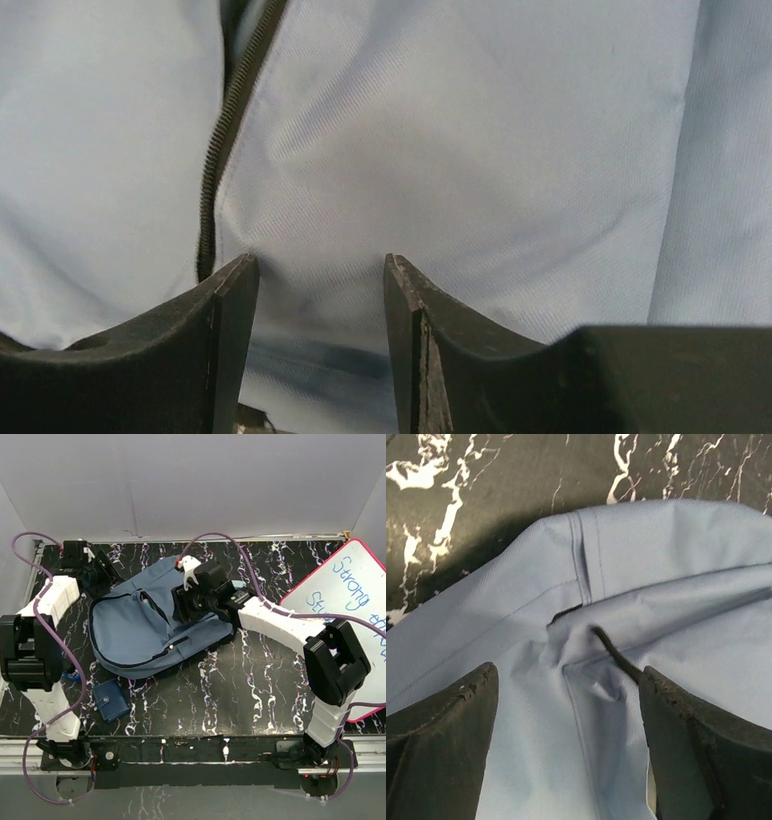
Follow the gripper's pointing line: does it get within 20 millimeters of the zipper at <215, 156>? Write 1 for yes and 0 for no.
0

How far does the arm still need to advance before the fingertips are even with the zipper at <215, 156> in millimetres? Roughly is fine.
approx. 27 millimeters

